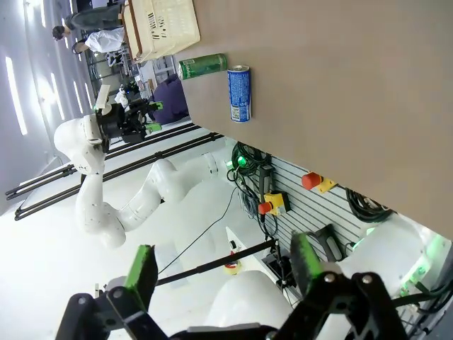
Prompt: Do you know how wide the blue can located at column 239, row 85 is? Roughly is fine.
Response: 5 cm

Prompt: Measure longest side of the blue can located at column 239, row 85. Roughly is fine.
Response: 14 cm

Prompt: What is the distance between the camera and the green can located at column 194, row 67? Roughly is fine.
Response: 62 cm

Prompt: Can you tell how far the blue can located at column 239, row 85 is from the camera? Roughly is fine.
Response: 56 cm

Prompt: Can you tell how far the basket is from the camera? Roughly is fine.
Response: 69 cm

